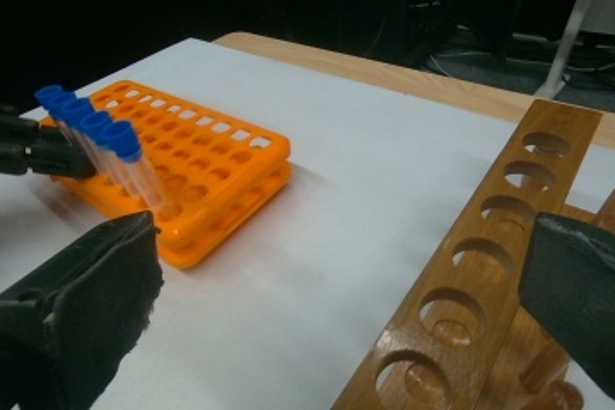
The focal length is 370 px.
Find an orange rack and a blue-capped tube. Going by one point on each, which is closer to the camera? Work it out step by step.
Orange rack: at (219, 158), depth ~ 28.0 cm
Blue-capped tube: at (118, 132), depth ~ 20.0 cm
Depths: 20.0 < 28.0
Answer: blue-capped tube
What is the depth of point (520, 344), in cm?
19.0
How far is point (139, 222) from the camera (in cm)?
7.9
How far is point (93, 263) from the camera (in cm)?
6.4
